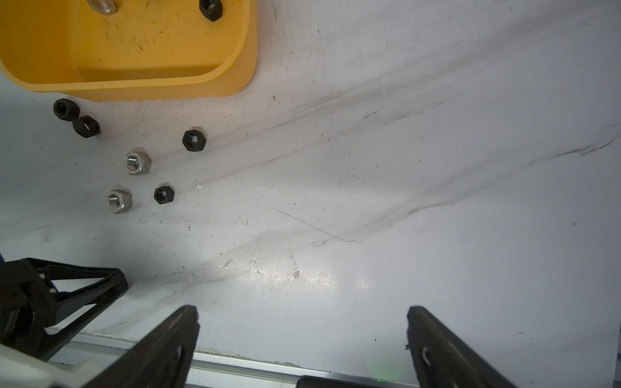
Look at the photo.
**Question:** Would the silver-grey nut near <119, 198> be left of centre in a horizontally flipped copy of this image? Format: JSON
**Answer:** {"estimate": "no"}

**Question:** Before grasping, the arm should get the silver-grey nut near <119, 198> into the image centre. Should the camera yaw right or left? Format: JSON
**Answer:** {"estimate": "left"}

